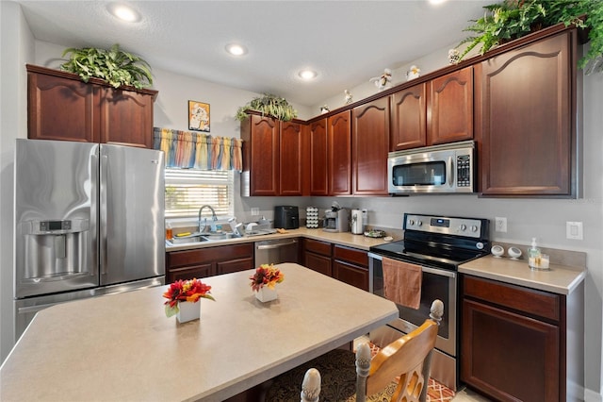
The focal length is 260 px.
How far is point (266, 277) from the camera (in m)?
1.246
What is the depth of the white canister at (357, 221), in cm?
320.9
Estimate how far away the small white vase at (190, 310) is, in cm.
106.7
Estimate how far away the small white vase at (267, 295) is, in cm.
125.2
